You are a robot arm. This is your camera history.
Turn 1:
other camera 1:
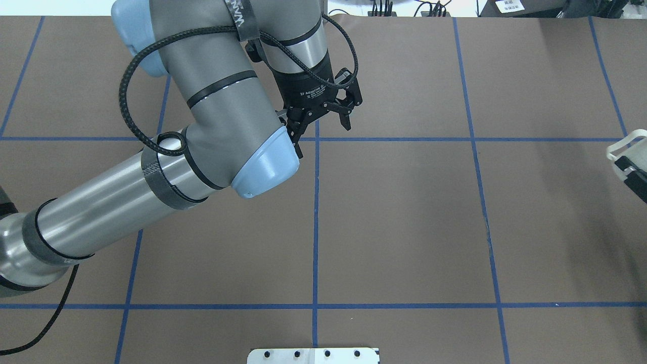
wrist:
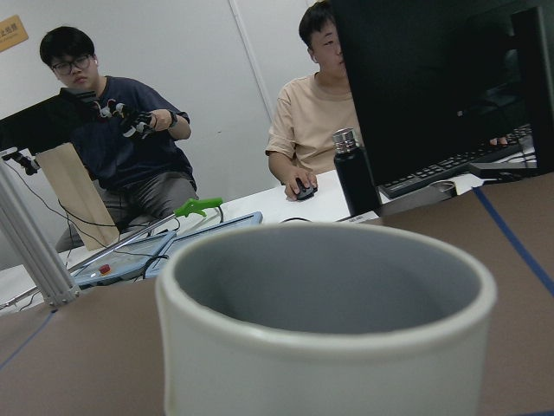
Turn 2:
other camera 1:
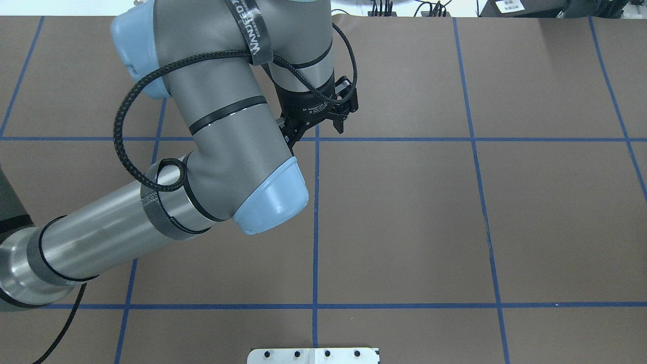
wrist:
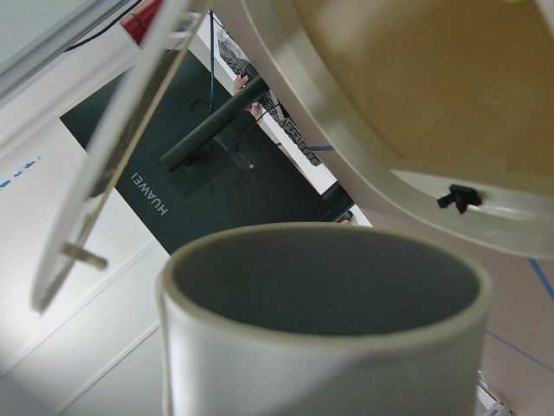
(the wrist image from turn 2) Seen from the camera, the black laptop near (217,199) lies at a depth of 81.6 cm.
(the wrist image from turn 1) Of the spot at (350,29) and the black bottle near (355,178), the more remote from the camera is the black bottle near (355,178).
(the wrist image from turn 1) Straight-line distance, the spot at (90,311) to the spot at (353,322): 72.2 cm.
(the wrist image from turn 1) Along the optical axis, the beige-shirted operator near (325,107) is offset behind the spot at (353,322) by 136.3 cm.
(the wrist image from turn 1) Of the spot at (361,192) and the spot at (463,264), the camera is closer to the spot at (463,264).
